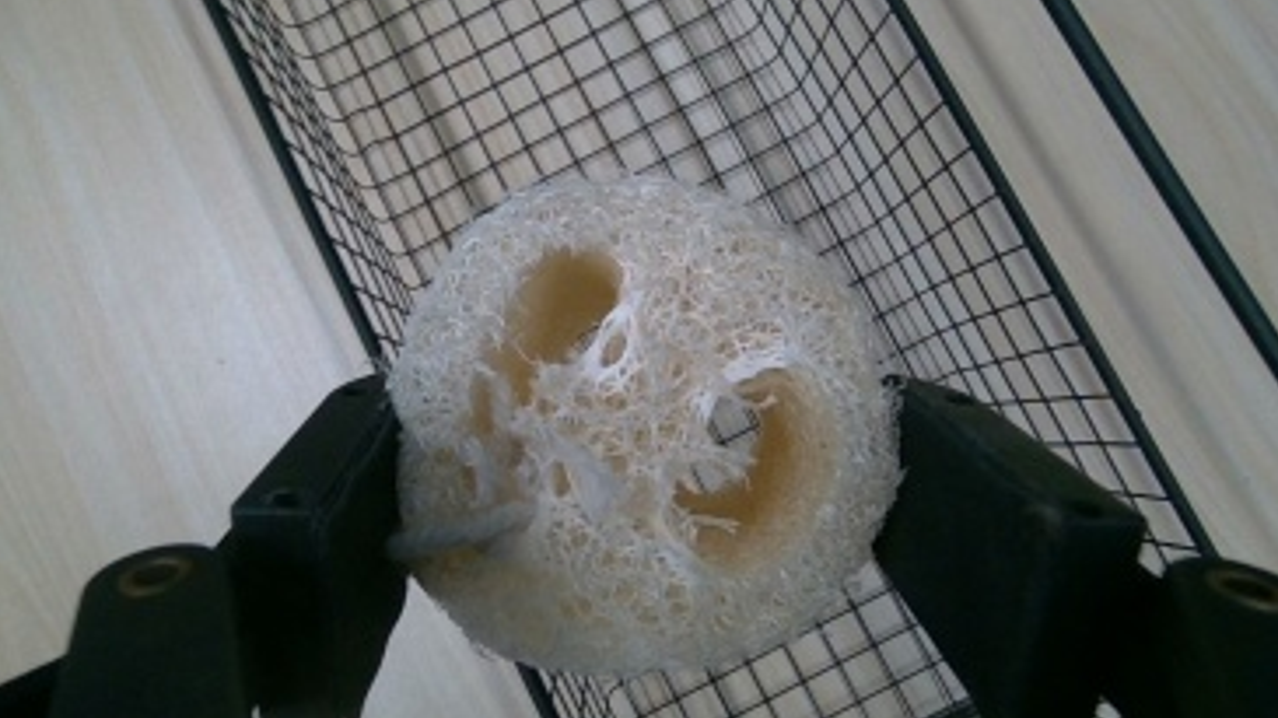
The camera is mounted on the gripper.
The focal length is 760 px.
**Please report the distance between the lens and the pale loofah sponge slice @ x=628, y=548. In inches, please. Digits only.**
2.8

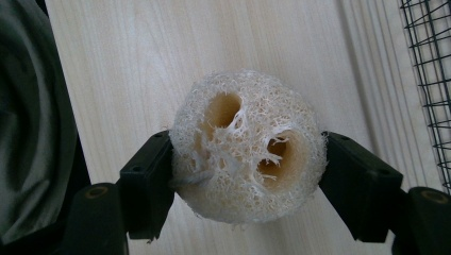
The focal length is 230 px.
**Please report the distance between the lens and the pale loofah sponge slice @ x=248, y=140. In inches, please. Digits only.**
2.9

